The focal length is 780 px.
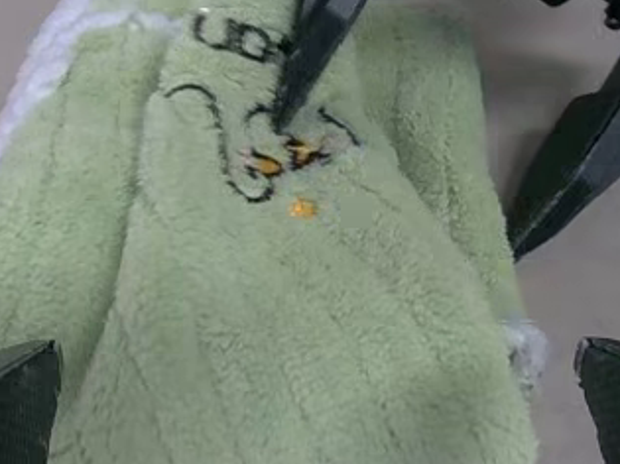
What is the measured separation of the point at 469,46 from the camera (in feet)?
0.707

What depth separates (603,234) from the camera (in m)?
0.203

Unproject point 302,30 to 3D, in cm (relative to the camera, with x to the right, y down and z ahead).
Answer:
(-0.2, -4.2, 16.7)

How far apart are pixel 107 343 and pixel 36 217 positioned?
2.9 centimetres

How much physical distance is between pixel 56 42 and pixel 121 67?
23mm

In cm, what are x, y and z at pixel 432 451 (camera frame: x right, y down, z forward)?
(2.1, 3.7, 13.1)

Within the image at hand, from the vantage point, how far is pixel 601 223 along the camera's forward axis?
0.672 feet

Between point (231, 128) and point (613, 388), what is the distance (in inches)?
3.53

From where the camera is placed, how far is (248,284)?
138 millimetres

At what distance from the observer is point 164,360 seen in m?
0.131

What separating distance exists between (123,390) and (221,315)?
0.83 inches

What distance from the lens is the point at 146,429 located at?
0.127 metres

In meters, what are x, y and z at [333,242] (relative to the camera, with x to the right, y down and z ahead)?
(0.004, 0.002, 0.147)

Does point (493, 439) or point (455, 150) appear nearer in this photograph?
point (493, 439)

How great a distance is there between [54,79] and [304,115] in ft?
0.181

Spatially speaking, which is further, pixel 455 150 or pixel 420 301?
pixel 455 150

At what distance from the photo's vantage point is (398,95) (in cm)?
20.2

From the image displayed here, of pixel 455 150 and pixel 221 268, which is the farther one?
pixel 455 150

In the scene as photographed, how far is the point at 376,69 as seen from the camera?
0.205m

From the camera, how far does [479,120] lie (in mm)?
202

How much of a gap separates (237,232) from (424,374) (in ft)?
0.140
